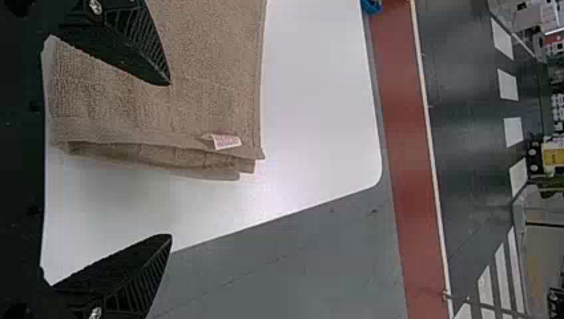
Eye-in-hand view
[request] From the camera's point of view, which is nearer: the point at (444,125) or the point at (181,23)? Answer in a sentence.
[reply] The point at (181,23) is closer to the camera.
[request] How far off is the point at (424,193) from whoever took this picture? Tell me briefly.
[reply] Somewhere near 262 cm.
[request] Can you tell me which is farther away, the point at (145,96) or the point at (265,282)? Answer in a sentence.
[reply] My answer is the point at (265,282).
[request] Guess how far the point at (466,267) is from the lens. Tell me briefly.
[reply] Approximately 326 cm.
